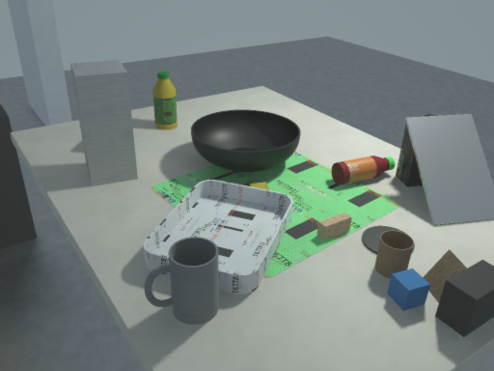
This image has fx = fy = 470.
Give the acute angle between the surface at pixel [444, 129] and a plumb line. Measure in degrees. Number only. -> 48
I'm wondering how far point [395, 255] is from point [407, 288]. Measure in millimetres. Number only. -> 67
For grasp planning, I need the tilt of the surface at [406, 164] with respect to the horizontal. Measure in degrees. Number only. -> 89
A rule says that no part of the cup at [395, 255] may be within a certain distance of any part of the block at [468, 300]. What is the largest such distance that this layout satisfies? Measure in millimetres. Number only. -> 81
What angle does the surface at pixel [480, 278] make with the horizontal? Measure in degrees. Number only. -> 0
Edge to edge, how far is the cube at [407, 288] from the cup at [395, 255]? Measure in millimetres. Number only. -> 22
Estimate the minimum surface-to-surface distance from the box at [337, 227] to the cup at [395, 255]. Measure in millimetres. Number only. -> 89
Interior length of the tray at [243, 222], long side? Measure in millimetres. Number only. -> 249
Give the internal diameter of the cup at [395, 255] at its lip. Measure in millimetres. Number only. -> 49
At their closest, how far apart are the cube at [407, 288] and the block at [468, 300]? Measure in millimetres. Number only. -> 24
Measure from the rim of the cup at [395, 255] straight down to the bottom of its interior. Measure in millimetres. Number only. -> 54
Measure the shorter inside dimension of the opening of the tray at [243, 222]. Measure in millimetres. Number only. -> 187
